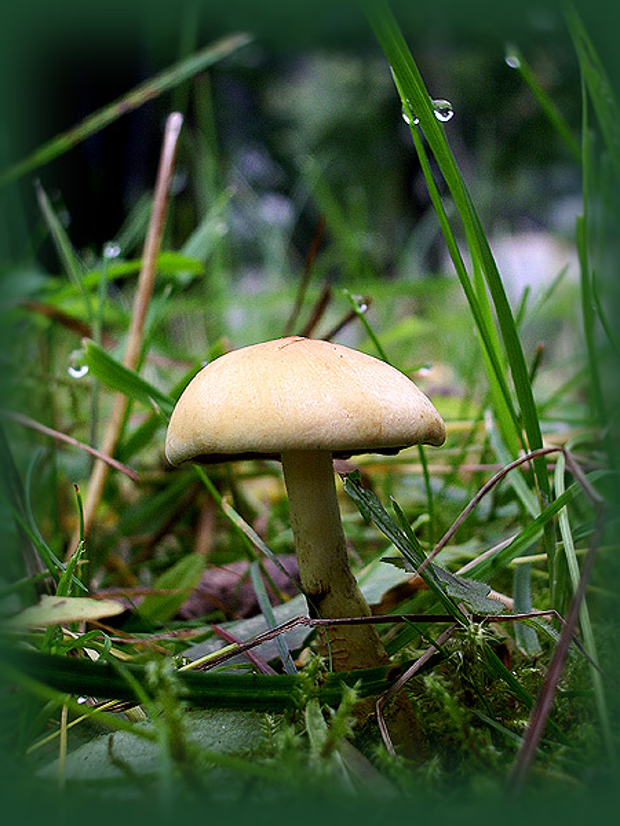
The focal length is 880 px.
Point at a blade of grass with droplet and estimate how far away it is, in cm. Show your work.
Pixel: (467, 219)
Opposite edges: (380, 4), (546, 500)
Size in pixels = √((546 − 380)² + (500 − 4)²) = 523 px
Physical size ≈ 8.1 cm
Depth = focal length × physical size / size in pixels = 880 × 8.1 / 523 = 13.6 cm
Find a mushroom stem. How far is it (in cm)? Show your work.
Pixel: (328, 558)
Opposite edges: (298, 450), (356, 665)
Size in pixels = √((356 − 298)² + (665 − 450)²) = 223 px
Physical size ≈ 3.7 cm
Depth = focal length × physical size / size in pixels = 880 × 3.7 / 223 = 14.6 cm
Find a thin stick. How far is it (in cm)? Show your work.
Pixel: (137, 314)
Opposite edges: (70, 554), (178, 116)
Size in pixels = √((178 − 70)² + (554 − 116)²) = 451 px
Physical size ≈ 10.2 cm
Depth = focal length × physical size / size in pixels = 880 × 10.2 / 451 = 19.9 cm
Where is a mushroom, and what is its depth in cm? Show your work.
Pixel: (306, 443)
Opposite edges: (270, 342), (378, 664)
Size in pixels = √((378 − 270)² + (664 − 342)²) = 340 px
Physical size ≈ 5.0 cm
Depth = focal length × physical size / size in pixels = 880 × 5.0 / 340 = 12.9 cm
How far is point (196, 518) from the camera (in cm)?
22.6
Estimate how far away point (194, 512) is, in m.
0.226
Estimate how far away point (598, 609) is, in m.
0.158
